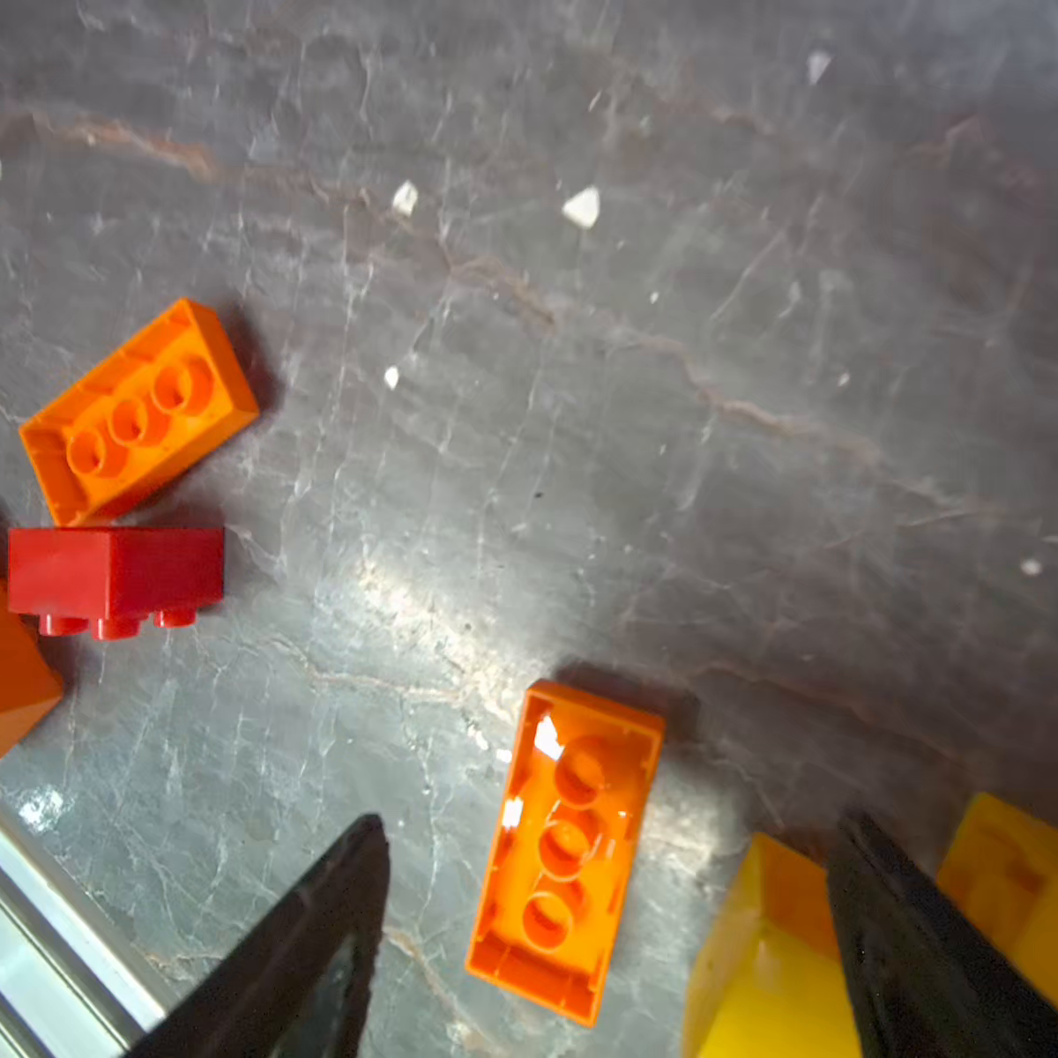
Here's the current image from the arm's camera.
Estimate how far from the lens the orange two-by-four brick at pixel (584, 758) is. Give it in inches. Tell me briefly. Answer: 5.4 inches.
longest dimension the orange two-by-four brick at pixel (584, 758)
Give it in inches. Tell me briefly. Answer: Around 2.6 inches long.
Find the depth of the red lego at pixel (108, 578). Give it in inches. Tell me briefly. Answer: 5.4 inches or so.
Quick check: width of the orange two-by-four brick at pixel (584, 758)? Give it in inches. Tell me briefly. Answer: Probably around 1.3 inches.
